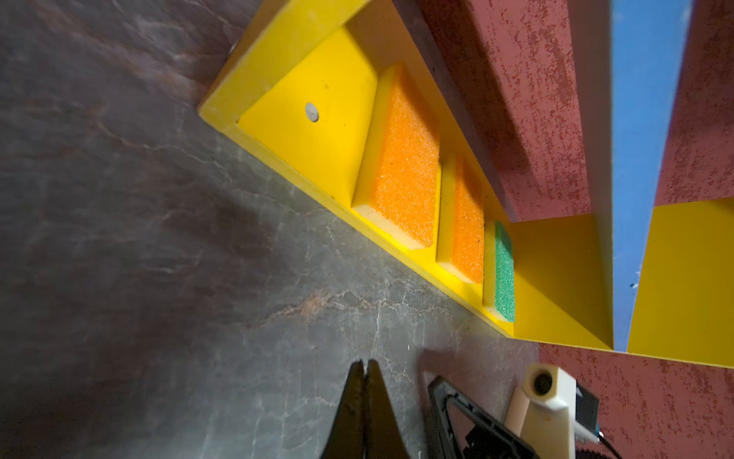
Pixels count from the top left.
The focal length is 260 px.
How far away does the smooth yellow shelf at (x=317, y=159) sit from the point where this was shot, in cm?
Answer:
14.6
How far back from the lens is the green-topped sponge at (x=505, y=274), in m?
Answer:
0.352
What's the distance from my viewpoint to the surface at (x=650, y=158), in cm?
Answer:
8.3
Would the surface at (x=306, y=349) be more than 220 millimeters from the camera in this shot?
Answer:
no
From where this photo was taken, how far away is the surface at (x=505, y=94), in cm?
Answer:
40.8
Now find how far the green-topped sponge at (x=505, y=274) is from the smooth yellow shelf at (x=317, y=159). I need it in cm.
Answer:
31.5
